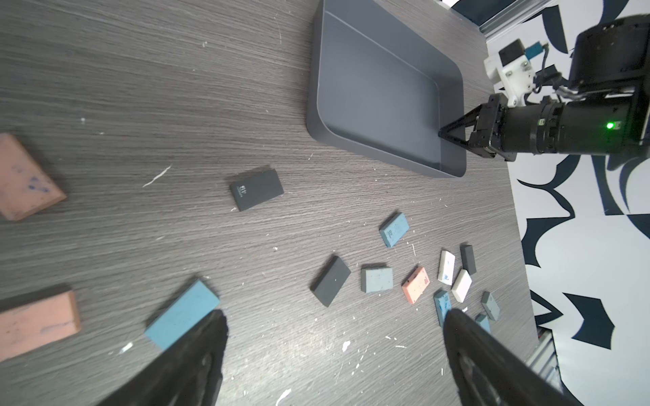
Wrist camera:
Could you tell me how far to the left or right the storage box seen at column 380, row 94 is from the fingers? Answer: Right by 72 millimetres.
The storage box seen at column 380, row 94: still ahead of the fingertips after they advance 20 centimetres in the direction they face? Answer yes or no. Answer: Yes.
